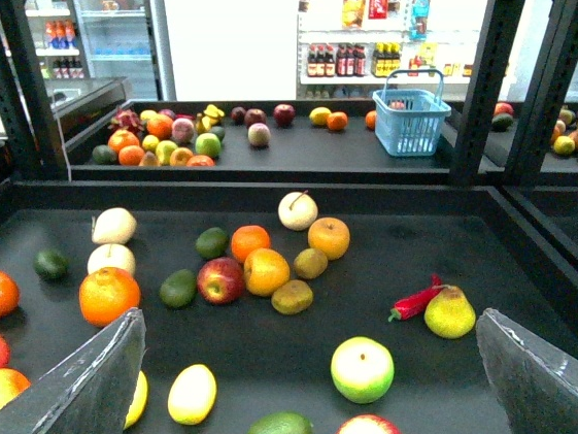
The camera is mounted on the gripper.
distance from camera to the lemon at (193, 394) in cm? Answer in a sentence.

It's 50.7 centimeters away.

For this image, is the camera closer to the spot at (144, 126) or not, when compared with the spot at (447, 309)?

no

